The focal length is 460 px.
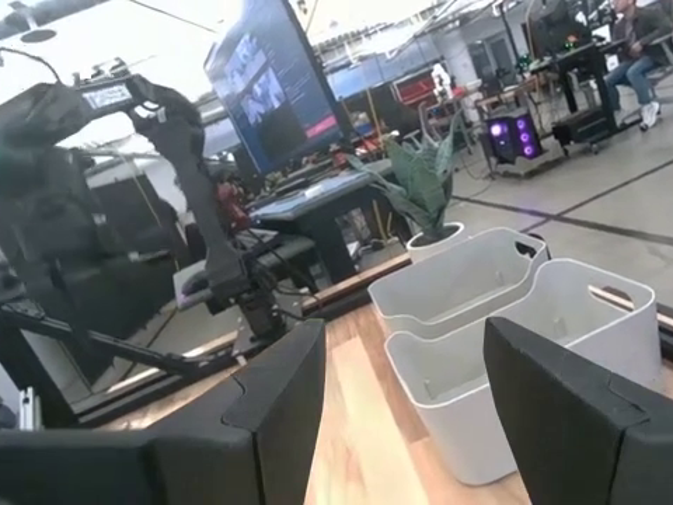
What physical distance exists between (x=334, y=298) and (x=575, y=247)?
241.1cm

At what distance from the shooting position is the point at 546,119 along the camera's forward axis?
4640mm

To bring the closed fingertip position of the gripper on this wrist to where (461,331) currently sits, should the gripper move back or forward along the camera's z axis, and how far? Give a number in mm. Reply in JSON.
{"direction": "forward", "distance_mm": 328}

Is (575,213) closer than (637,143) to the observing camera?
Yes

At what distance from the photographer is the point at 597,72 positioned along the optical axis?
14.110ft

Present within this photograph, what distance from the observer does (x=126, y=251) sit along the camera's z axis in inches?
19.38

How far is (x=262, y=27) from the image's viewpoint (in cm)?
111.8

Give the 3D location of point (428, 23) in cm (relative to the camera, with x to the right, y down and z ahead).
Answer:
(93.2, -231.2, 453.6)

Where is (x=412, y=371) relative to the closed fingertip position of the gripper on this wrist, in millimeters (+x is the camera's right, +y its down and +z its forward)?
(57, 94, 322)

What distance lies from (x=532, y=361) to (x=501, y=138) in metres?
5.192

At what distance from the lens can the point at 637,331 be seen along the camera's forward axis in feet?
1.009

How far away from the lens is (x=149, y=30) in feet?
12.950

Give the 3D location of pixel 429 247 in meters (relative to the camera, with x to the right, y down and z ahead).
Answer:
(0.139, -0.007, 0.669)

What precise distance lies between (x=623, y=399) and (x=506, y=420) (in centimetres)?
3.1

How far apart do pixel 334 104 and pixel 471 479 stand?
0.880 metres

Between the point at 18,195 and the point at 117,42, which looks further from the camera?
the point at 117,42

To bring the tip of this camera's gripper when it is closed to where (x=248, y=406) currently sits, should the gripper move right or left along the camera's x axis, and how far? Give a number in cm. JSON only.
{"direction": "left", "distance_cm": 2.9}

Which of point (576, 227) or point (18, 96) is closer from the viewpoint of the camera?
point (18, 96)

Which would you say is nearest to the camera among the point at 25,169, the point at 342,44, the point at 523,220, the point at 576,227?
the point at 25,169

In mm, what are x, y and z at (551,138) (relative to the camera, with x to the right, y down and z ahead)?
(2277, -1207, 4675)

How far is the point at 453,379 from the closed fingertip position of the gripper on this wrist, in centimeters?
36.7

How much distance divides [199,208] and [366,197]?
0.570 meters

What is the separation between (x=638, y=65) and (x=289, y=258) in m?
4.686

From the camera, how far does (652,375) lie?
32.1 centimetres

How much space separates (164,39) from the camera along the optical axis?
397.5 cm

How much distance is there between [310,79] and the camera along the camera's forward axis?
1054 mm

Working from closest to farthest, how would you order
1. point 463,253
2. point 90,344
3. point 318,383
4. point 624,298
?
point 318,383, point 624,298, point 463,253, point 90,344
